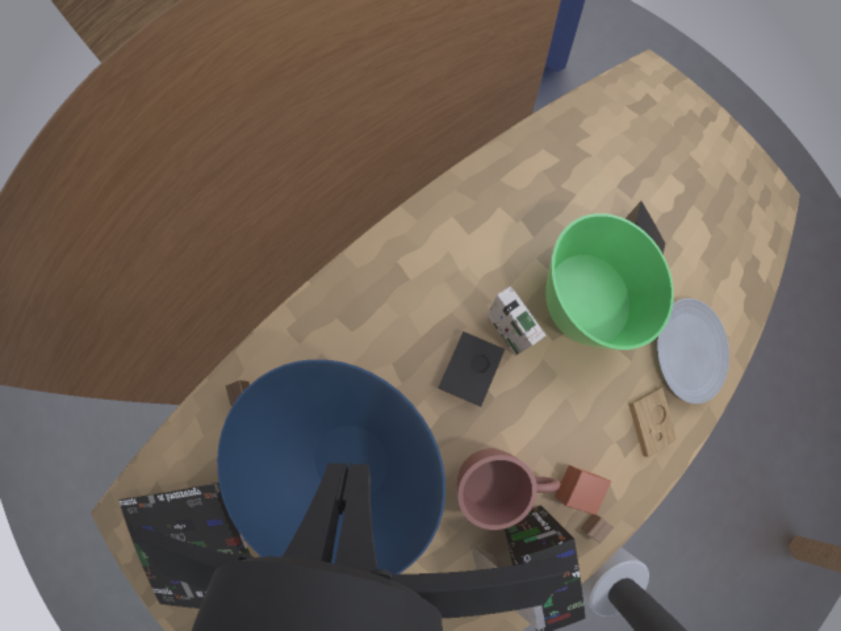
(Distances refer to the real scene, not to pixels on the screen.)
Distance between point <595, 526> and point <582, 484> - 6.9 centimeters
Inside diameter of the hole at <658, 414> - 2.5 centimeters
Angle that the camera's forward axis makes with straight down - 15°
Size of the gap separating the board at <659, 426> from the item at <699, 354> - 0.9 centimeters
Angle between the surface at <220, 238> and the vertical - 0°
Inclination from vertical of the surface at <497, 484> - 90°
